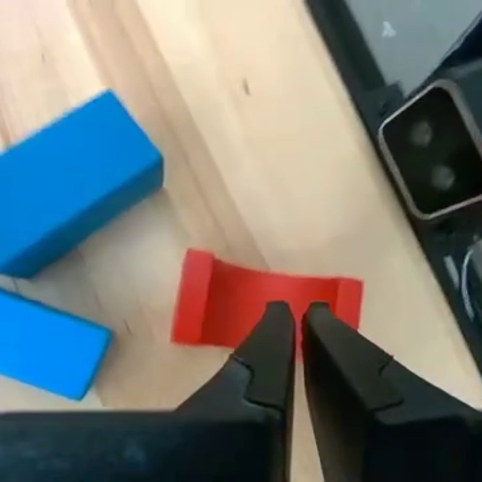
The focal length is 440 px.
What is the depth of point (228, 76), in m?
0.180
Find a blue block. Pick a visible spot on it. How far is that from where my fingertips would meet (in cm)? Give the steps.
Where the fingertips would meet: at (299, 320), depth ≈ 11.0 cm
Blue block: at (31, 202), depth ≈ 12.9 cm
Forward = object depth − fingertip depth = 12.9 − 11.0 = 1.9 cm
Right of the fingertips ≈ -7.8 cm
Down from the fingertips ≈ -3.2 cm
Distance = √(forward² + right² + down²) = √(1.9² + (-7.8)² + (-3.2)²) = 8.6 cm
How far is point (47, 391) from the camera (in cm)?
14.7
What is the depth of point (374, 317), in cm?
17.8
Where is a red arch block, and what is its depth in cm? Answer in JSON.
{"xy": [226, 289], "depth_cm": 15.4}
